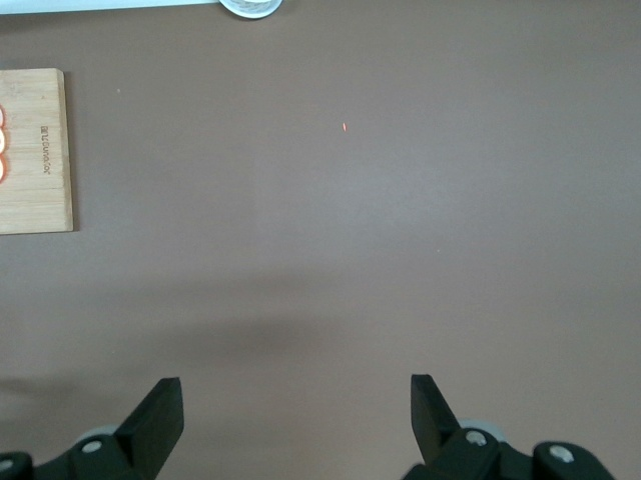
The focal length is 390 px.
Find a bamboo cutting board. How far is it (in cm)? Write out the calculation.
Pixel: (34, 157)
Endpoints: (36, 69), (36, 232)
Span in the image = 232 − 69 = 163 px
Real span ≈ 23.6 cm
Depth = focal length × real span / span in the image = 390 × 23.6 / 163 = 56.5 cm
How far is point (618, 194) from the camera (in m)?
0.573
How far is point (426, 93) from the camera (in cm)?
57.1
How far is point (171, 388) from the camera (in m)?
0.140
